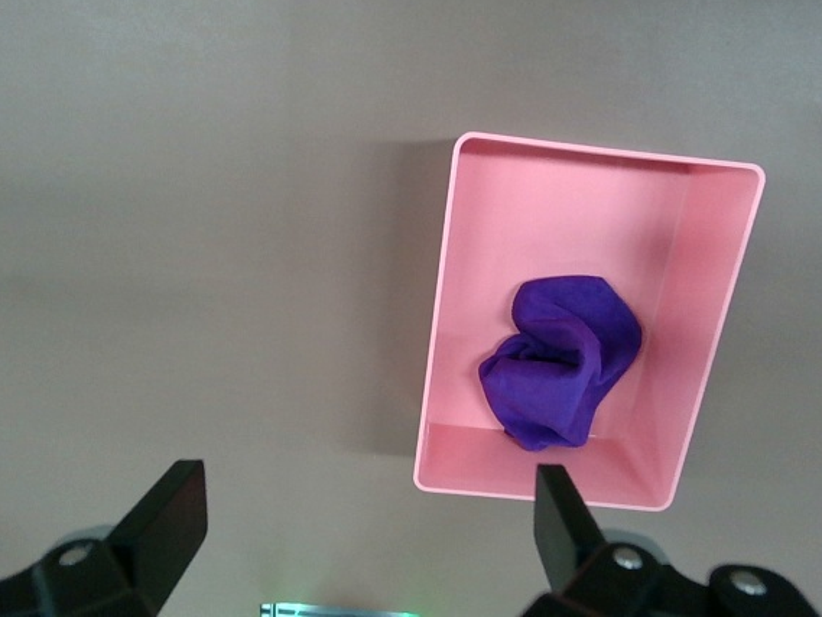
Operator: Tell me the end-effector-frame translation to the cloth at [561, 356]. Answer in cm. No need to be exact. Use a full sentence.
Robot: The TCP reaches the cloth at [561, 356] after a tool-frame translation of 16 centimeters to the right, 7 centimeters down and 38 centimeters forward.
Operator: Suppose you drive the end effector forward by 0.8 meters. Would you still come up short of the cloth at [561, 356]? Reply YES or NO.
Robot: NO
